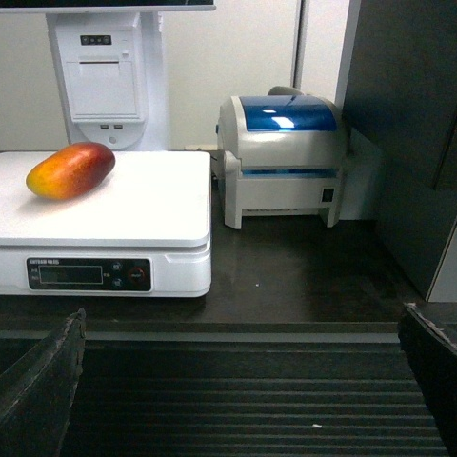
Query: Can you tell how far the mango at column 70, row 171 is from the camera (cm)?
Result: 44.6 centimeters
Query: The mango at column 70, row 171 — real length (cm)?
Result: 11.2 centimeters
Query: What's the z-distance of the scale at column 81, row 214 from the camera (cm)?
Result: 43.5 centimeters
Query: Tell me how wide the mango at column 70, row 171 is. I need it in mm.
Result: 60 millimeters
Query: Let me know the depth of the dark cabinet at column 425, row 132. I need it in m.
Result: 0.321 meters
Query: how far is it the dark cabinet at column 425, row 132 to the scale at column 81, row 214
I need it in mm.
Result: 350 millimeters
